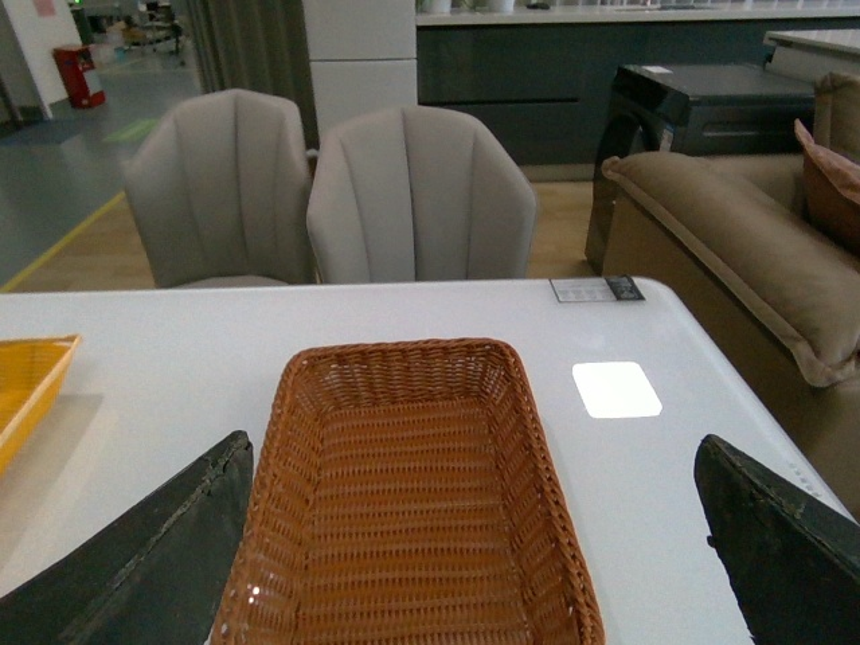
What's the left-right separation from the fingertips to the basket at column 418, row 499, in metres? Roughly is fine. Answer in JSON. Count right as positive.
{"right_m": -0.02}

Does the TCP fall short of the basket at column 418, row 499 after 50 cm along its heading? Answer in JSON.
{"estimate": false}

